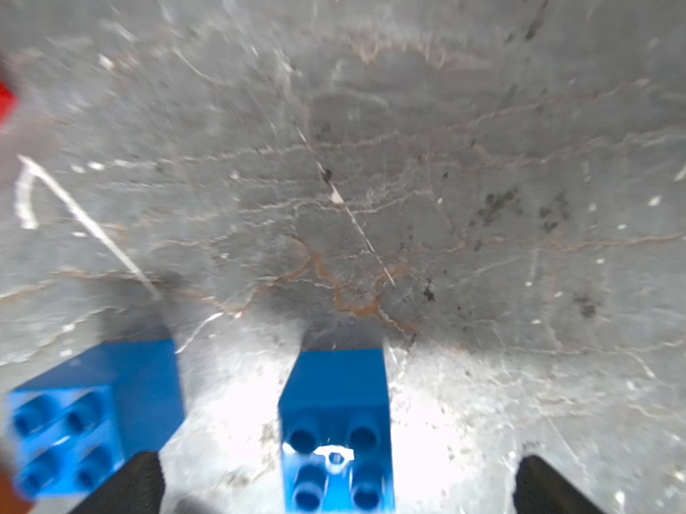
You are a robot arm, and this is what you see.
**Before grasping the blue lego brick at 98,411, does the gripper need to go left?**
yep

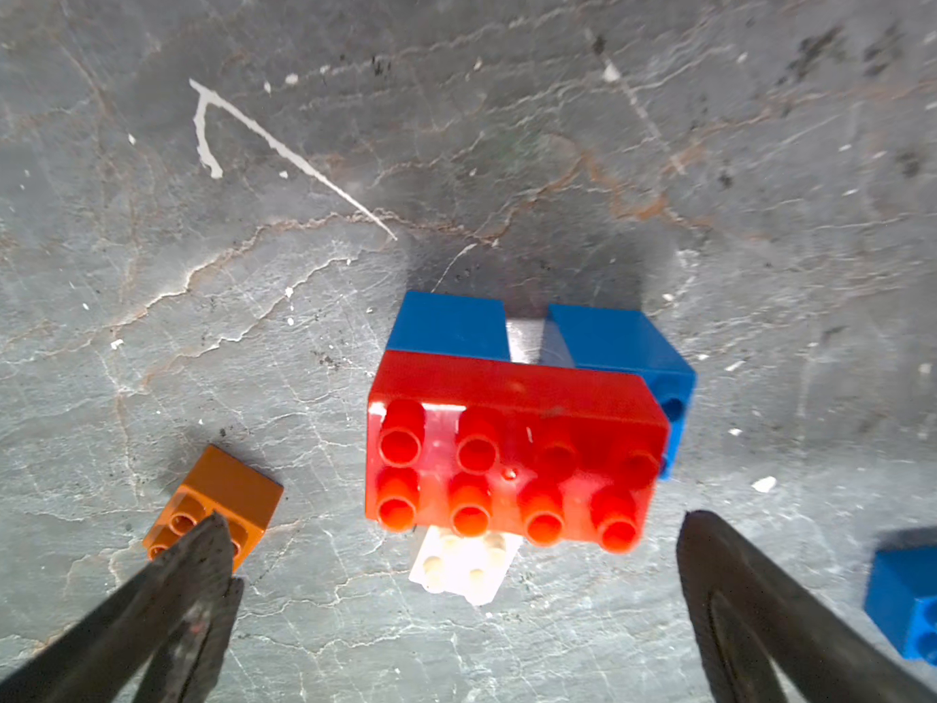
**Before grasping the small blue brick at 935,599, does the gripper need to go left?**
nope

